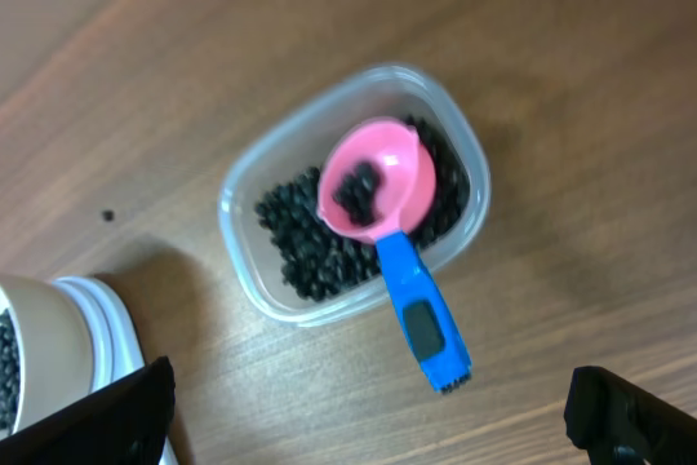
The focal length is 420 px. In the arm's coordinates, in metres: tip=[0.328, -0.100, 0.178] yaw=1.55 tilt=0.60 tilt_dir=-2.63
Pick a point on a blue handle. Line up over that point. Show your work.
Blue handle: pixel (426, 320)
Spot straight below the gripper: (451, 327)
Error right in the image ≈ -0.012 m
Error up in the image ≈ 0.002 m
Image right, in the arm's axes = (cos(yaw), sin(yaw)) = (cos(1.55), sin(1.55)) = (0.021, 1.000)
Image up, in the arm's axes = (-sin(yaw), cos(yaw)) = (-1.000, 0.021)
Move = error right × image right + error up × image up = -0.012 × (0.021, 1.000) + 0.002 × (-1.000, 0.021) = (-0.002, -0.012) m
Target = tip + move = (0.328, -0.100) + (-0.002, -0.012) = (0.326, -0.112) m
Distance to move = √((-0.002)² + (-0.012)²) = 0.012 m
Already lined up (within 0.02 m)? 0.012 < 0.02, so yes
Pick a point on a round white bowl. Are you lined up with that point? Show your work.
Round white bowl: pixel (48, 320)
Spot straight below the gripper: (451, 327)
Error right in the image ≈ -0.304 m
Error up in the image ≈ -0.015 m
Image right, in the arm's axes = (cos(yaw), sin(yaw)) = (cos(1.55), sin(1.55)) = (0.021, 1.000)
Image up, in the arm's axes = (-sin(yaw), cos(yaw)) = (-1.000, 0.021)
Move = error right × image right + error up × image up = -0.304 × (0.021, 1.000) + (-0.015) × (-1.000, 0.021) = (0.009, -0.304) m
Target = tip + move = (0.328, -0.100) + (0.009, -0.304) = (0.337, -0.404) m
Distance to move = √(0.009² + (-0.304)²) = 0.304 m
Lined up (within 0.02 m)? 0.304 ≥ 0.02, so no
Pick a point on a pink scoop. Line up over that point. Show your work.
Pink scoop: pixel (380, 142)
Spot straight below the gripper: (451, 327)
Error right in the image ≈ -0.054 m
Error up in the image ≈ 0.106 m
Image right, in the arm's axes = (cos(yaw), sin(yaw)) = (cos(1.55), sin(1.55)) = (0.021, 1.000)
Image up, in the arm's axes = (-sin(yaw), cos(yaw)) = (-1.000, 0.021)
Move = error right × image right + error up × image up = -0.054 × (0.021, 1.000) + 0.106 × (-1.000, 0.021) = (-0.107, -0.052) m
Target = tip + move = (0.328, -0.100) + (-0.107, -0.052) = (0.221, -0.152) m
Distance to move = √((-0.107)² + (-0.052)²) = 0.119 m
Already lined up (within 0.02 m)? 0.119 ≥ 0.02, so no
